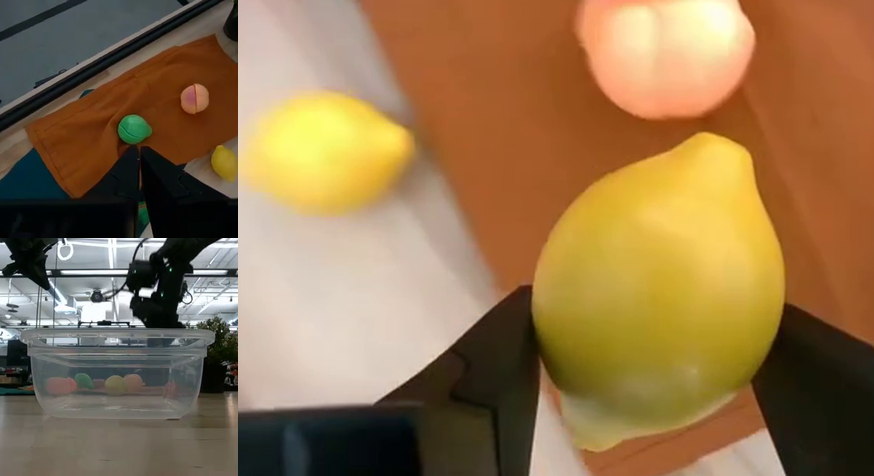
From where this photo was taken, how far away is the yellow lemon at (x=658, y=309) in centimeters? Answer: 7.6 centimeters
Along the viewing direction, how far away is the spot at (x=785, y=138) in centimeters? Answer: 18.5 centimeters
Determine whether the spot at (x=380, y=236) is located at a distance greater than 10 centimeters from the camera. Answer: yep
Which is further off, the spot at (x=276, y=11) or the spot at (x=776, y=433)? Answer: the spot at (x=276, y=11)
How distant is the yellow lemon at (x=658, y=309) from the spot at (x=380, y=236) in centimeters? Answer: 16.8 centimeters
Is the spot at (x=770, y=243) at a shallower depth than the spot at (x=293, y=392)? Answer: yep
